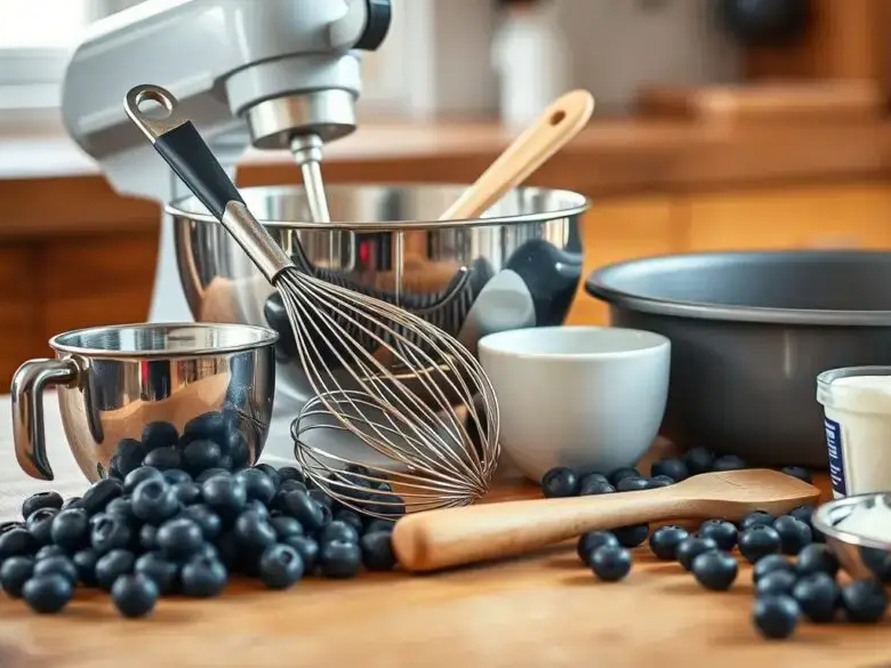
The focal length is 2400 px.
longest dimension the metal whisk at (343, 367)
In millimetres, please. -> roughly 264 millimeters
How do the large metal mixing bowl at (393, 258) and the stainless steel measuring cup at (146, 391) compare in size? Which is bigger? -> the large metal mixing bowl
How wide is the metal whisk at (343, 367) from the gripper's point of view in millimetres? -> roughly 81 millimeters
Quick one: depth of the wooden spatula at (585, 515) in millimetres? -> roughly 1101 millimeters
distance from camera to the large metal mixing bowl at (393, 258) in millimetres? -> roughly 1237 millimeters
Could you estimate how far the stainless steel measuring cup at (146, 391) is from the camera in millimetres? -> roughly 1134 millimeters
